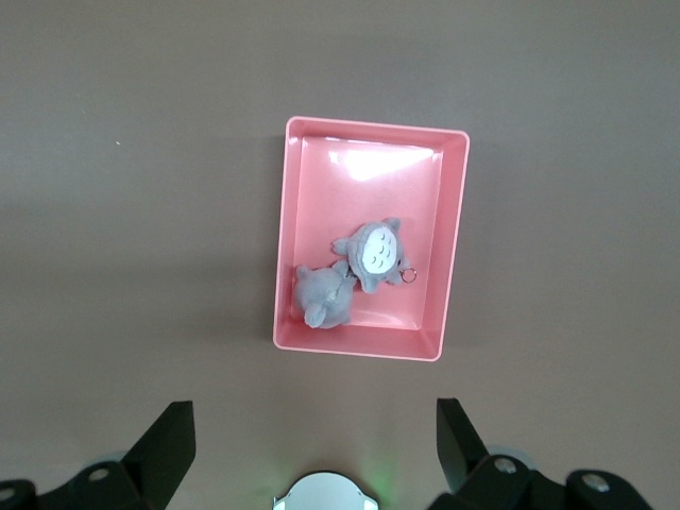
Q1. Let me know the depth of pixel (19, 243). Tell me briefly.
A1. Maybe 66.6 cm.

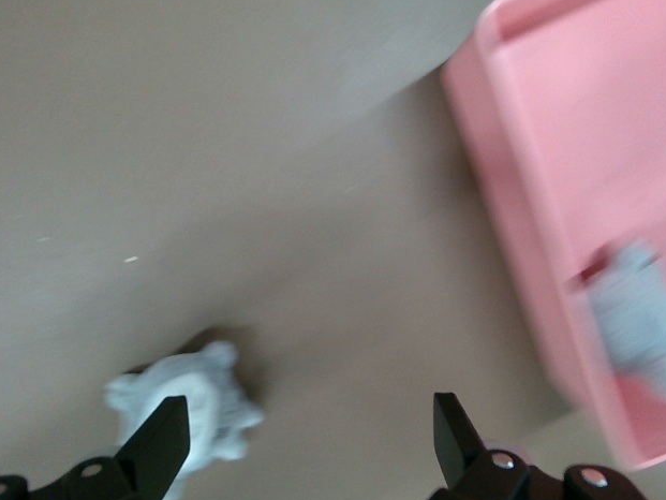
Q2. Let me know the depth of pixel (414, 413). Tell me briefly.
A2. Maybe 37.3 cm.

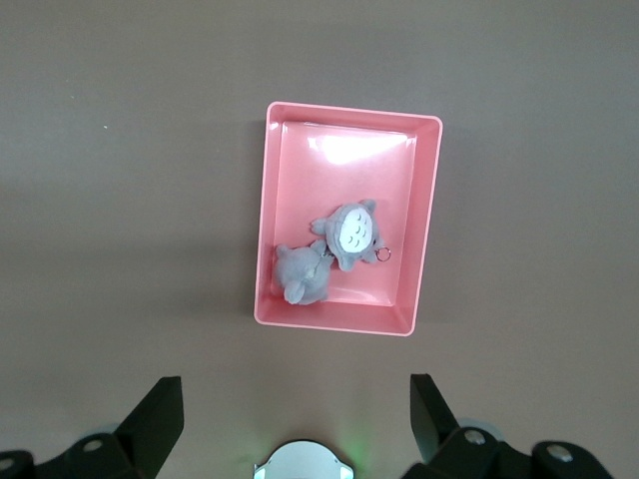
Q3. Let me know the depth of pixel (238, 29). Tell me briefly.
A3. Maybe 59.5 cm.

